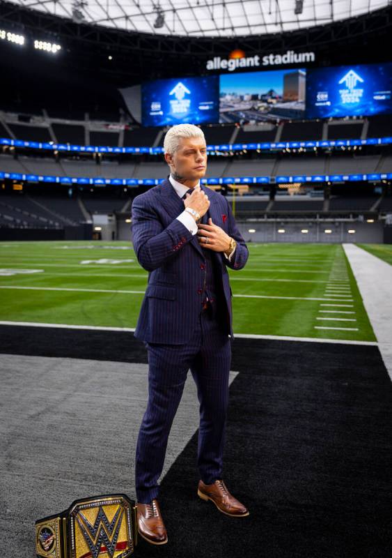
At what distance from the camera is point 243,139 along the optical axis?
6072 cm

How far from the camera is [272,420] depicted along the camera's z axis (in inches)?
139

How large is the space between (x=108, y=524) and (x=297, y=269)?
15.2m

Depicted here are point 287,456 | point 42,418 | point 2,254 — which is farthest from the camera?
point 2,254

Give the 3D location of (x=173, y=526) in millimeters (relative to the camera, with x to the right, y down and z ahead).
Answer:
(-112, 1236, 2270)

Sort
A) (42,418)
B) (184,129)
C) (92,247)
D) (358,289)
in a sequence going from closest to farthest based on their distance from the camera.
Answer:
(184,129) → (42,418) → (358,289) → (92,247)

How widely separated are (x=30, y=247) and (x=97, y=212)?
28372mm

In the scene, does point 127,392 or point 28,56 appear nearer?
point 127,392

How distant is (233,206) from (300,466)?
181 ft

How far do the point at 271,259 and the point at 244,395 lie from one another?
58.7 feet

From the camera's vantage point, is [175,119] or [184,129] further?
[175,119]

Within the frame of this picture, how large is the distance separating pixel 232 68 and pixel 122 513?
187ft

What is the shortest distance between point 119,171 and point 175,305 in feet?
209

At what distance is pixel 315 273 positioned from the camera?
15148 mm

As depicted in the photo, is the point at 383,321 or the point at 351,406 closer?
the point at 351,406

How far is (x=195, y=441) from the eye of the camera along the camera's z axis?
3.20 m

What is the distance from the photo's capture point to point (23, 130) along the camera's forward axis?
59.2 meters

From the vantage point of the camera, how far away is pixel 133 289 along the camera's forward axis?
429 inches

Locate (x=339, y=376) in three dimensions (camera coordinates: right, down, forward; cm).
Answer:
(146, 99, 461)

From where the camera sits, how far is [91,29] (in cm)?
4506

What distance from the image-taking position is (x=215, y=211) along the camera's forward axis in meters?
2.47

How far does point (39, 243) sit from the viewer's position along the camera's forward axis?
38000 millimetres

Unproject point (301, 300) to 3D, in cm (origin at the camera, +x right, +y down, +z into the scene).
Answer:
(222, 45, 952)
